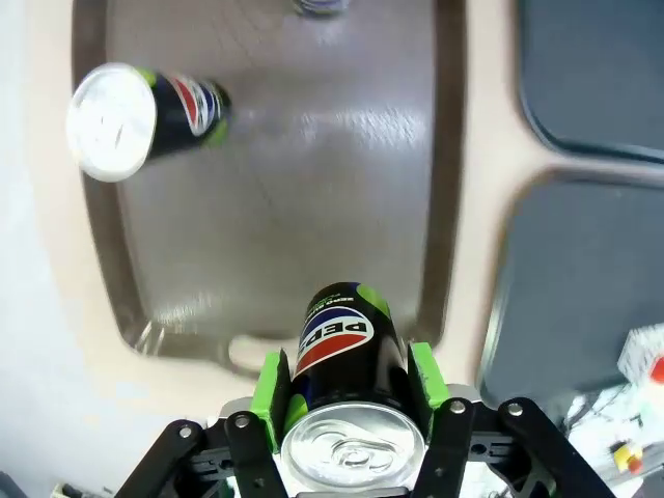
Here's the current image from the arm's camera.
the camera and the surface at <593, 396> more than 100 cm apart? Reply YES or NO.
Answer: NO
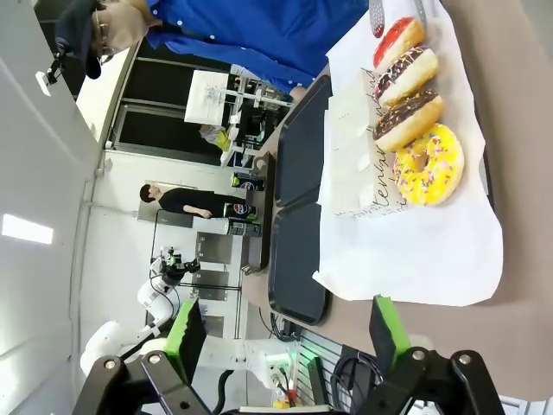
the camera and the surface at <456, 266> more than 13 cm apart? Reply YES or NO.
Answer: YES
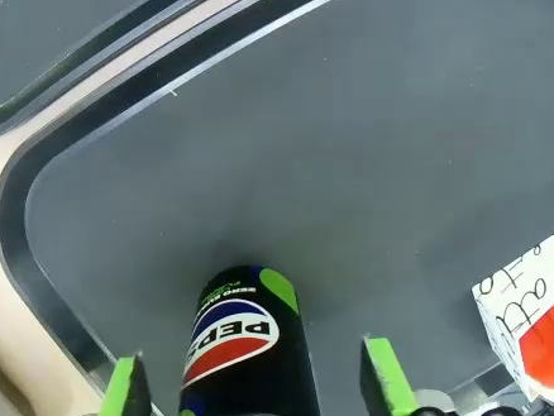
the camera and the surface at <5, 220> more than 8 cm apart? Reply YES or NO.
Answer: YES
